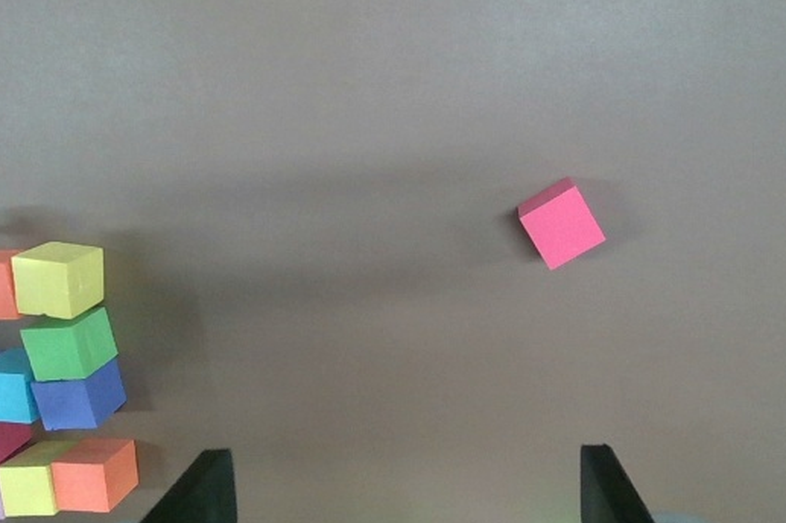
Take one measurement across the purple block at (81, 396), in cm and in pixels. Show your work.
Real size ≈ 5.7 cm
Edges: (76, 380), (91, 428)
Size in the image = √((91 - 76)² + (428 - 380)²) = 50 px
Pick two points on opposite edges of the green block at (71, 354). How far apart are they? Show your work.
Real size ≈ 6.5 cm
Edges: (64, 320), (76, 378)
Size in the image = √((76 - 64)² + (378 - 320)²) = 59 px
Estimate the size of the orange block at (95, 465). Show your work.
Real size ≈ 8.0 cm
Edges: (95, 440), (95, 511)
Size in the image = 511 - 440 = 71 px
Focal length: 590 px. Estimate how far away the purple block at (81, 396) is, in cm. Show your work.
Depth = focal length · real size / size in the image = 590 · 5.7 / 50 = 67.3 cm
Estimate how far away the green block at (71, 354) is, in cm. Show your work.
Depth = focal length · real size / size in the image = 590 · 6.5 / 59 = 65.0 cm
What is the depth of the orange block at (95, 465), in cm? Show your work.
Depth = focal length · real size / size in the image = 590 · 8.0 / 71 = 66.5 cm
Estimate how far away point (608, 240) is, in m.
0.605
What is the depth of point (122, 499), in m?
0.686
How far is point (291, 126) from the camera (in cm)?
59.9
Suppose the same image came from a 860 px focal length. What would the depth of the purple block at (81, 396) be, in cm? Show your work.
Depth = focal length · real size / size in the image = 860 · 5.7 / 50 = 98.0 cm
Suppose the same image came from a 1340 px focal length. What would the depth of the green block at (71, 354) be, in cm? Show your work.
Depth = focal length · real size / size in the image = 1340 · 6.5 / 59 = 147.6 cm
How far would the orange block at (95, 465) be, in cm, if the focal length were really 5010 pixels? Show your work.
Depth = focal length · real size / size in the image = 5010 · 8.0 / 71 = 564.5 cm
